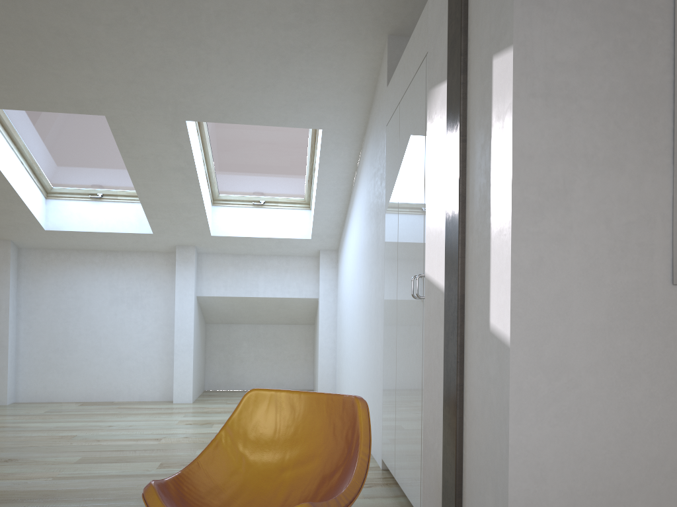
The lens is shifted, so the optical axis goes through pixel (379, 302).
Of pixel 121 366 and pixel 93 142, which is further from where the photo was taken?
pixel 121 366

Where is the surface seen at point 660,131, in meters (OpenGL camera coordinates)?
(0.65, 0.40, -1.36)

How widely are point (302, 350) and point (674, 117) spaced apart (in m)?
6.53

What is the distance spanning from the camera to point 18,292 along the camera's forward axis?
6278mm

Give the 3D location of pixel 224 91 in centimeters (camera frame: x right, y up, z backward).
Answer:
(-112, 153, -426)

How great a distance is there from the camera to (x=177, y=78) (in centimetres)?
412

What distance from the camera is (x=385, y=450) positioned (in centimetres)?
367

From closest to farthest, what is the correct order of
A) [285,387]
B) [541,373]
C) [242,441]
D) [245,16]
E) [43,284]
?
[541,373] → [242,441] → [245,16] → [43,284] → [285,387]

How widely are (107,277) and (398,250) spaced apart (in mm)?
4357

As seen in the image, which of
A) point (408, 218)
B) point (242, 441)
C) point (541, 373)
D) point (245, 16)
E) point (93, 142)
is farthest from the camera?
point (93, 142)

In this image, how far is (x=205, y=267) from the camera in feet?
21.6

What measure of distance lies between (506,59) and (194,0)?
114 inches

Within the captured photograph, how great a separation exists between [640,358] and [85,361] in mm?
6320

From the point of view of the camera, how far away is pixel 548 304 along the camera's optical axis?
51.7 inches

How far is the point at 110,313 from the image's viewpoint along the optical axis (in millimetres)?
6425

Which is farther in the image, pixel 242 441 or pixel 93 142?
pixel 93 142

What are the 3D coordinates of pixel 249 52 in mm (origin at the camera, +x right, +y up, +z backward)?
(-869, 1677, -3937)

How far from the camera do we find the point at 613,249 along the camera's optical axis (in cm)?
134

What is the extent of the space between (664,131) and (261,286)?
224 inches

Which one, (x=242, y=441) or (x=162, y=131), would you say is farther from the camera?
(x=162, y=131)

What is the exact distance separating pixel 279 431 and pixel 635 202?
1522mm

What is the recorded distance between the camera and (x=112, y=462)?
12.8ft

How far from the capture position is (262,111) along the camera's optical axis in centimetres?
447
